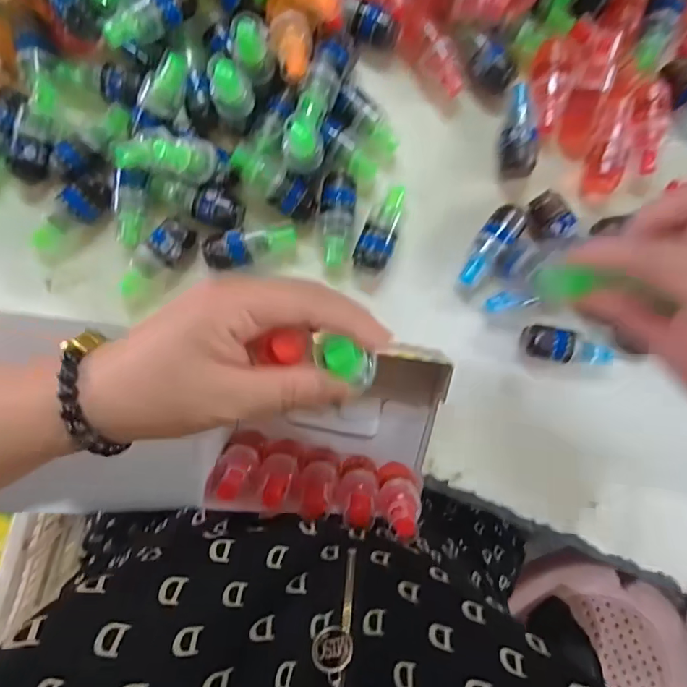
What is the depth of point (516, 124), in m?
0.383
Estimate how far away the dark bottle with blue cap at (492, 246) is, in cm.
38.9
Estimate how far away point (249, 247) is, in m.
0.364
